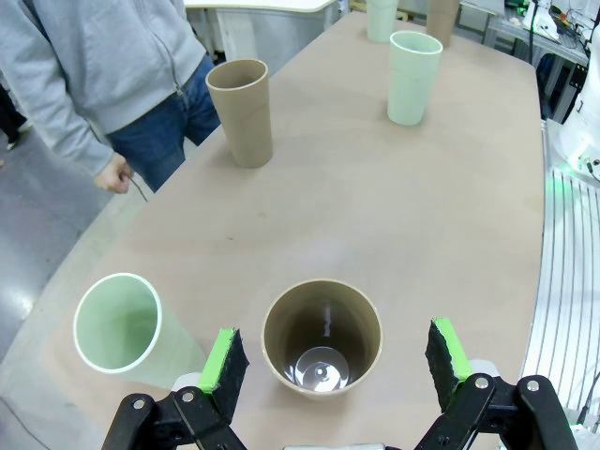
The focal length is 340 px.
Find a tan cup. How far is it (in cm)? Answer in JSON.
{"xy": [242, 97], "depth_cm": 42.3}
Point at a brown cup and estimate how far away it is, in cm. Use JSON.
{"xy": [441, 16], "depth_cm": 69.4}
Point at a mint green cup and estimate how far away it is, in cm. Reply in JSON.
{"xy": [415, 55], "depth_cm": 45.5}
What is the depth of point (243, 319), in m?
0.405
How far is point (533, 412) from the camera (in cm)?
6.8
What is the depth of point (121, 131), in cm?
69.6
